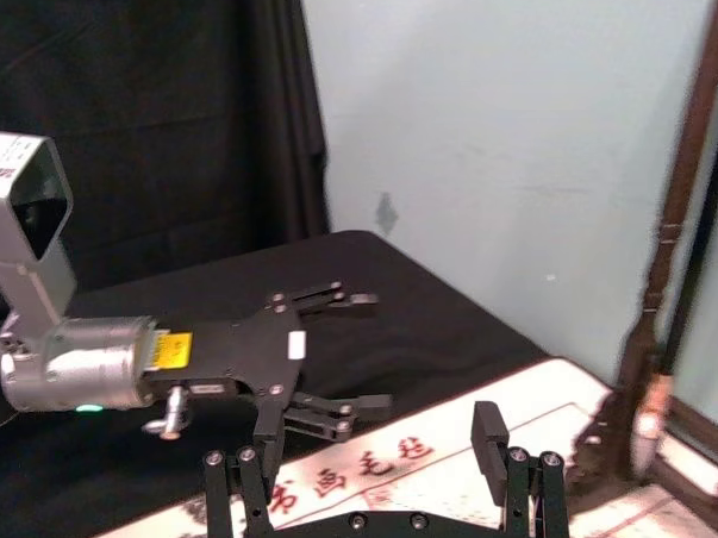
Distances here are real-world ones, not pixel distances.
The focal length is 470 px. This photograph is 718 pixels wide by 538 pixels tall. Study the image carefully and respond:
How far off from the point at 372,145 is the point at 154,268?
18.40 inches

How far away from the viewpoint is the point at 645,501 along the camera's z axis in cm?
31.0

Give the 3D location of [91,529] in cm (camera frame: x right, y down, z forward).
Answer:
(-19.1, 18.6, 33.1)

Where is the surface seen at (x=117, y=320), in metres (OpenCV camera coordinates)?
(-0.139, 0.030, 0.267)

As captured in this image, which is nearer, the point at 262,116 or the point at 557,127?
the point at 557,127

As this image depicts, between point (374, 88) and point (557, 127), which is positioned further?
point (374, 88)

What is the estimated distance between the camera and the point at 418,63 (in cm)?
57.0

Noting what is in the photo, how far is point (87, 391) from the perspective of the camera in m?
0.255

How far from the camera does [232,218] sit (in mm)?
908

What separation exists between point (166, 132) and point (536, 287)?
25.49 inches

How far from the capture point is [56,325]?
0.236 meters

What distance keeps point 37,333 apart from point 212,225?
26.58 inches

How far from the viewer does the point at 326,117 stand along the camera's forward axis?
2.794 ft

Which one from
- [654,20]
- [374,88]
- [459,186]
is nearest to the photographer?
[654,20]

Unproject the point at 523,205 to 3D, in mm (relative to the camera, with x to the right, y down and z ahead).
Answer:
(163, -63, 463)

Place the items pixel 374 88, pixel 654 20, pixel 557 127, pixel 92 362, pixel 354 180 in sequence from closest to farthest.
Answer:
pixel 92 362 < pixel 654 20 < pixel 557 127 < pixel 374 88 < pixel 354 180

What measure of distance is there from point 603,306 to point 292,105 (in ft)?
1.958

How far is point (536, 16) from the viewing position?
1.314 feet

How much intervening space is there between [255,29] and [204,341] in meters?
0.660

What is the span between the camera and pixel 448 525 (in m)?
0.103

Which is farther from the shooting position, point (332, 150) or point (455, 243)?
point (332, 150)

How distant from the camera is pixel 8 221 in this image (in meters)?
0.173

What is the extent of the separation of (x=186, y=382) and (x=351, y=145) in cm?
60.0
